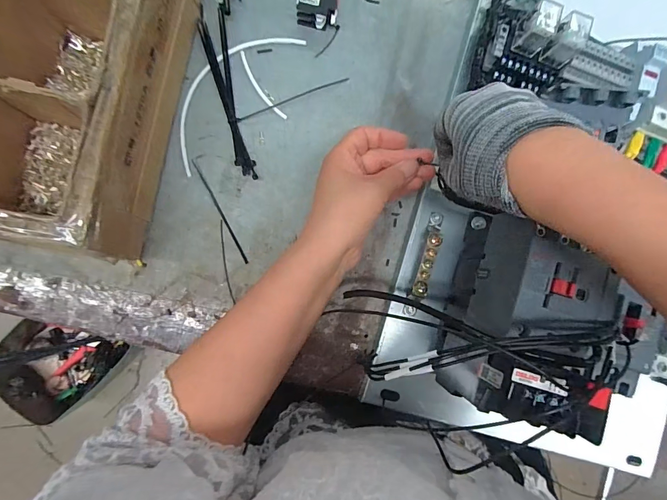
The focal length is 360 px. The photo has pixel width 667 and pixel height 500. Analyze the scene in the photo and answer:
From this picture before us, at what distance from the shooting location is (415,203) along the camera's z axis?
1.235ft

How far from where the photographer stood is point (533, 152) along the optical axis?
8.24 inches

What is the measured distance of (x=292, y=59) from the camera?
1.217 feet

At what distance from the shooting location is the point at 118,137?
269mm

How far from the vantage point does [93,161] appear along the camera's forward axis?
251mm

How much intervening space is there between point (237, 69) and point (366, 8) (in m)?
0.147

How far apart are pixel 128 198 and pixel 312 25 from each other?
0.810ft

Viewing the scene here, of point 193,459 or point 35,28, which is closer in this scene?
point 193,459

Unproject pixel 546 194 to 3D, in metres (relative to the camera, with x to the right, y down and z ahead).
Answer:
(0.120, -0.031, 0.206)

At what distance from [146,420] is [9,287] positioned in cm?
20.0

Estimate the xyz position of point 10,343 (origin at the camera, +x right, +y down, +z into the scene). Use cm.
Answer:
(-74.8, 21.8, 84.0)

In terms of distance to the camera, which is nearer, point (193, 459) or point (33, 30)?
point (193, 459)

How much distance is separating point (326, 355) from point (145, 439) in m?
0.168

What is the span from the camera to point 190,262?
0.351 metres

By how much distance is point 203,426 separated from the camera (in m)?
0.257

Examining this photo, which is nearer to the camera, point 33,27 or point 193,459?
point 193,459

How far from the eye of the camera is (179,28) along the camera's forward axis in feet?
1.090

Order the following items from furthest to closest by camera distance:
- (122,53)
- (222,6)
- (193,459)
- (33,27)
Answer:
(222,6), (33,27), (122,53), (193,459)

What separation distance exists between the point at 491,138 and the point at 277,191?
0.205 m

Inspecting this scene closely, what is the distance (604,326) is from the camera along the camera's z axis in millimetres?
258

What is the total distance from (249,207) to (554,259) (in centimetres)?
26.4

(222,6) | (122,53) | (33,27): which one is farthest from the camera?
(222,6)

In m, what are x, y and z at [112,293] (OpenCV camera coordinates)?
(-0.207, 0.041, 0.341)
